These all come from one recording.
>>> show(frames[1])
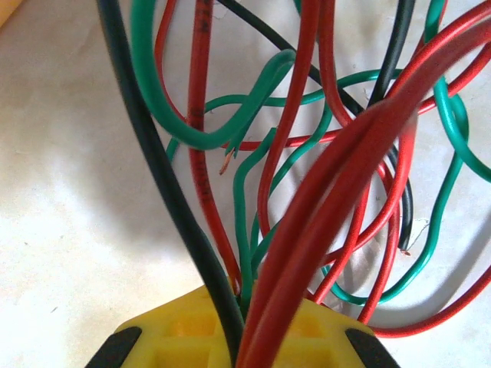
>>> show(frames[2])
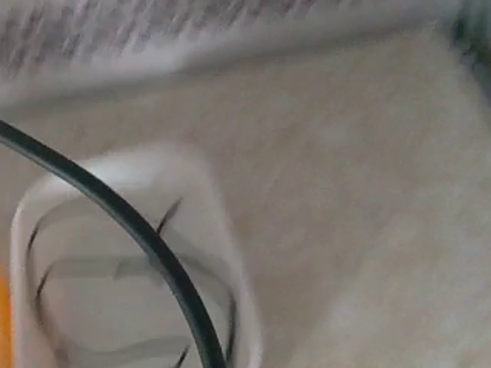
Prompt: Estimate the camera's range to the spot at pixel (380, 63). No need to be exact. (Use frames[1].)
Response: 5 inches

